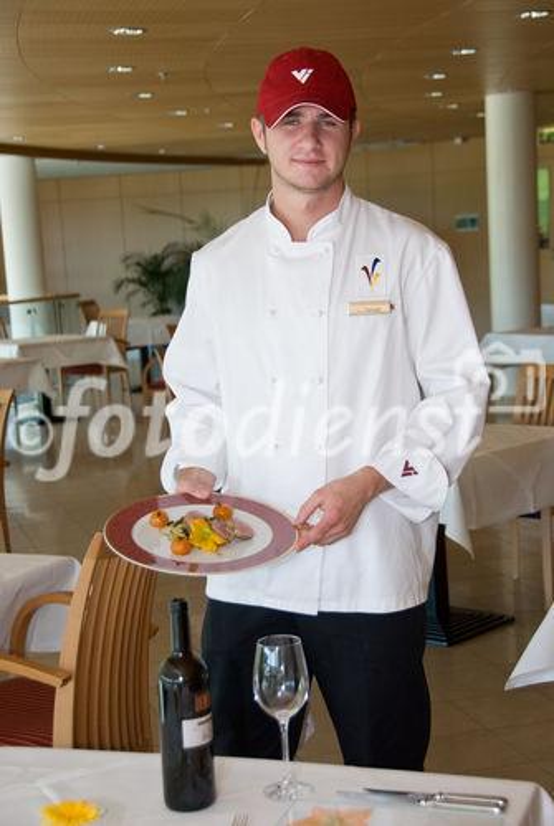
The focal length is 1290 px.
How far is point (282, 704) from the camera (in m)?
1.725
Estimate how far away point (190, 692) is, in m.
1.670
